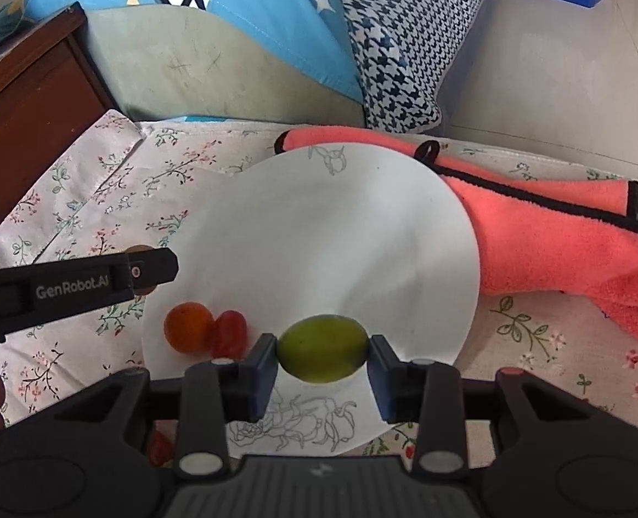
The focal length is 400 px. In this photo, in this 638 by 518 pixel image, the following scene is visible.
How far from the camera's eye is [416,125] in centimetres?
50.6

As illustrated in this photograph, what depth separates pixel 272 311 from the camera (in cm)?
23.6

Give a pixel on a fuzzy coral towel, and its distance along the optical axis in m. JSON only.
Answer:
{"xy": [600, 257], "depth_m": 0.166}

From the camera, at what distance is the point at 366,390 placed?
0.604ft

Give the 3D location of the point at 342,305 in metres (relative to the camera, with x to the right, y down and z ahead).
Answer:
(0.013, 0.025, 0.225)

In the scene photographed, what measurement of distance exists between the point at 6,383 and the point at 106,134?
0.293 m

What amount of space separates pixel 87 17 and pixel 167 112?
164 mm

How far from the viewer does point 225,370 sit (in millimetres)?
97

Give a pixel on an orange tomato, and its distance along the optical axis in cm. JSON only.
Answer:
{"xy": [187, 326], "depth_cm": 21.9}

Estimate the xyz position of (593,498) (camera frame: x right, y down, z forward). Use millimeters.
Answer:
(40, 35, 42)

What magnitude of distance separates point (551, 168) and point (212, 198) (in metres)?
0.252

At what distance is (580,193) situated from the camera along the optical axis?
0.200 meters

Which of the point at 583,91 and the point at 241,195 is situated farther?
the point at 583,91

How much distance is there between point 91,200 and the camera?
39.1 centimetres

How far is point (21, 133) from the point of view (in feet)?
1.151

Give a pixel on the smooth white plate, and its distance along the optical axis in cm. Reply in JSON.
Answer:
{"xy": [326, 230], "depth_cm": 25.6}

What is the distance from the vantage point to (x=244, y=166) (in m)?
0.349

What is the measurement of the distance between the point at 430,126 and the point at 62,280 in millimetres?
523

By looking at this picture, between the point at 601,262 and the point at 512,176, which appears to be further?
the point at 512,176

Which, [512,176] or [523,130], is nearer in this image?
[512,176]
